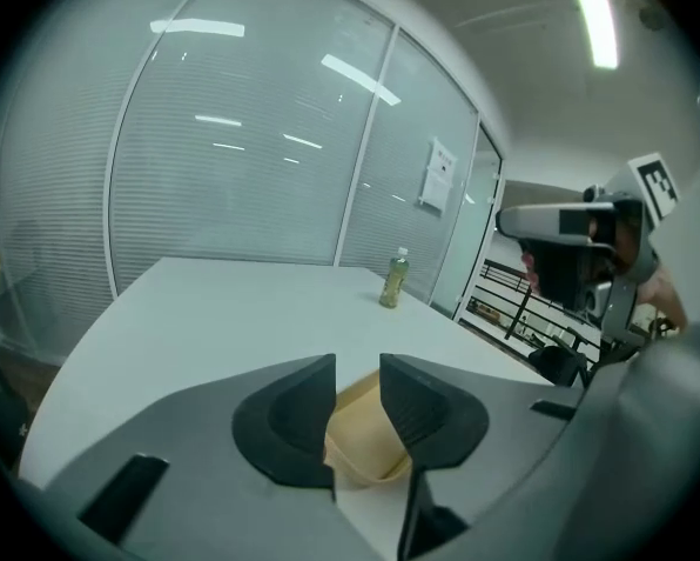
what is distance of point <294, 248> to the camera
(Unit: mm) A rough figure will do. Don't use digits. Eight hundred thirty-four millimetres
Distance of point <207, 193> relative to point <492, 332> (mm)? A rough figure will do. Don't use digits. Three thousand one hundred eighty-seven millimetres
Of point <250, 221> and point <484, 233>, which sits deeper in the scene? Point <484, 233>
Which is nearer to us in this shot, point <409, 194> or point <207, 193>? Point <207, 193>
